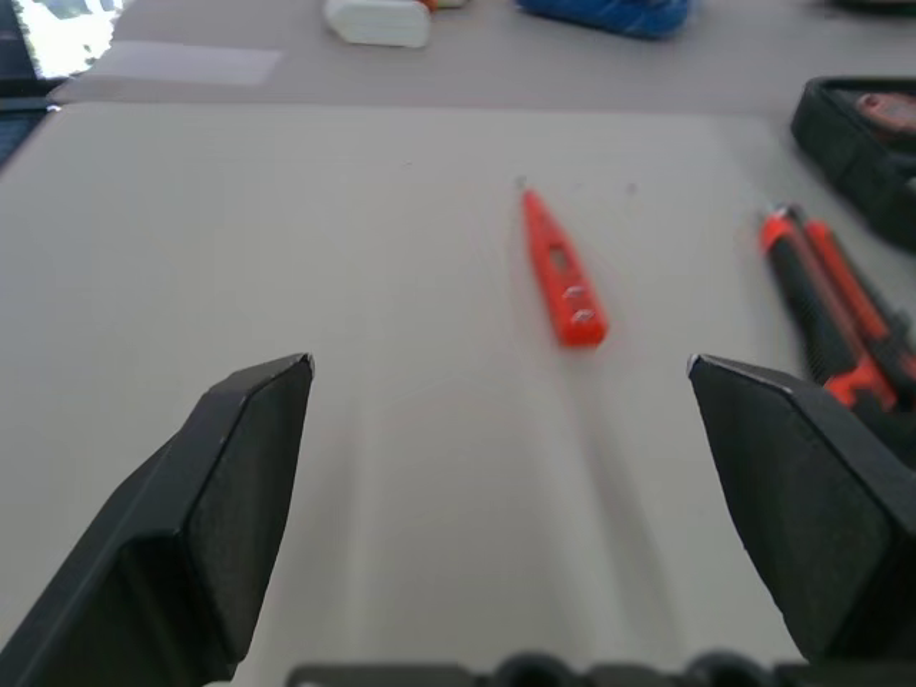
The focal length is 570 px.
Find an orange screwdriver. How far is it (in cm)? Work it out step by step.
Pixel: (561, 271)
Endpoints: (536, 276), (579, 262)
Size in pixels = sqrt((579 - 536)^2 + (276 - 262)^2) = 45 px
Physical size ≈ 1.7 cm
Depth = focal length * physical size / size in pixels = 570 * 1.7 / 45 = 21.5 cm
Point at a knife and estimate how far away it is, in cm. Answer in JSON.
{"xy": [837, 317], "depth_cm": 20.5}
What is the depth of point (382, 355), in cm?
19.3
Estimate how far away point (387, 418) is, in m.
0.17
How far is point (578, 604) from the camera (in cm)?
14.1
